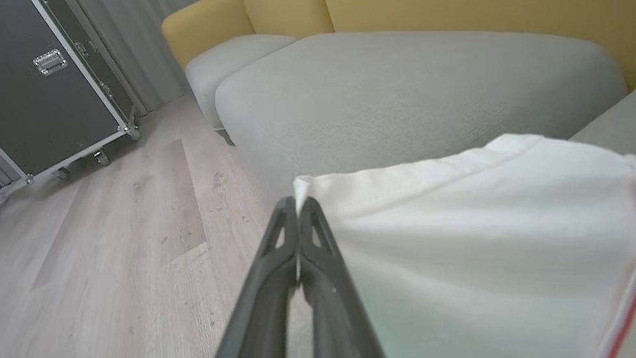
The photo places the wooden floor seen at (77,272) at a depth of 1.11 m.
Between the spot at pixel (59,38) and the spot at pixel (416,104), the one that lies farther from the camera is the spot at pixel (59,38).
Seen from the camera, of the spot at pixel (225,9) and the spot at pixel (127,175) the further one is the spot at pixel (225,9).
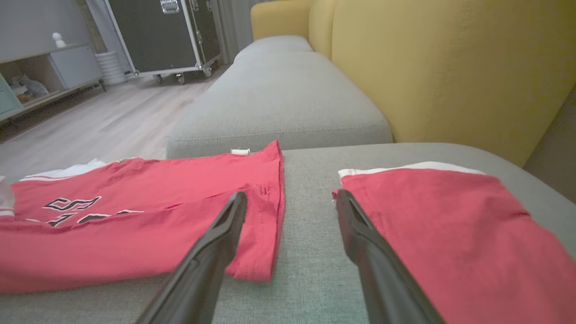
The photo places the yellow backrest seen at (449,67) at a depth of 0.39 m.
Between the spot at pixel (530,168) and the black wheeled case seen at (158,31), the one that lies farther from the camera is the black wheeled case seen at (158,31).
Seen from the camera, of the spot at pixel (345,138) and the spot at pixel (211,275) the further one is the spot at pixel (345,138).
